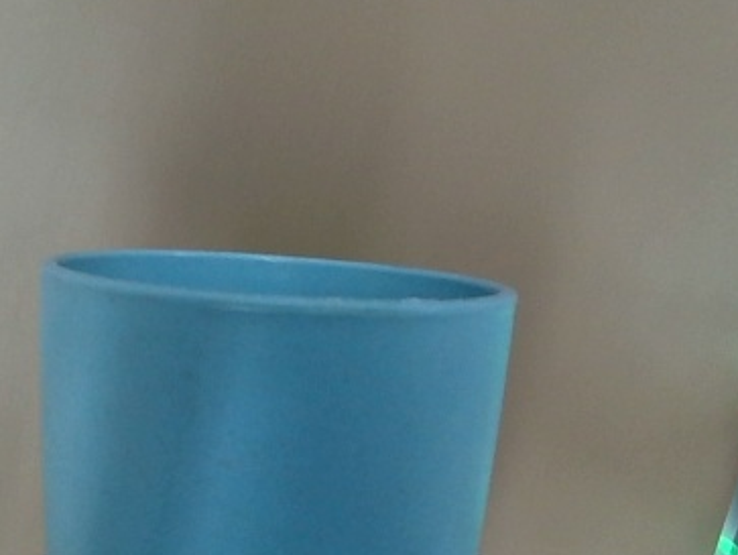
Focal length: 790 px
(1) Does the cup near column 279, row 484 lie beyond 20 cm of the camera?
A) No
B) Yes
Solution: A
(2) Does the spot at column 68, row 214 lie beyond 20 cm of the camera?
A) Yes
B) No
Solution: A
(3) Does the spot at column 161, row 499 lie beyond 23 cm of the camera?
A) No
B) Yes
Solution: A
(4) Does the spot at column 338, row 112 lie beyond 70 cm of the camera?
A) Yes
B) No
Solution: B
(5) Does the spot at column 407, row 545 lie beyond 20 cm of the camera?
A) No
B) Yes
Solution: A
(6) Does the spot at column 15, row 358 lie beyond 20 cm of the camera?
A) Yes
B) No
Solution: A
